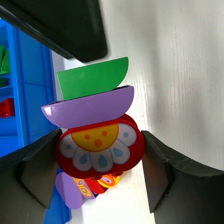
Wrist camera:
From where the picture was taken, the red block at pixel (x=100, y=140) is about 12.5 cm away.
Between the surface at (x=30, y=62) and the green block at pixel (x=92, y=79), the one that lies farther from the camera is the surface at (x=30, y=62).
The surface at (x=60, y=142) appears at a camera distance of 12.5 cm.
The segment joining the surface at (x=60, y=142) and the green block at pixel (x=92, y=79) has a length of 4.8 cm.
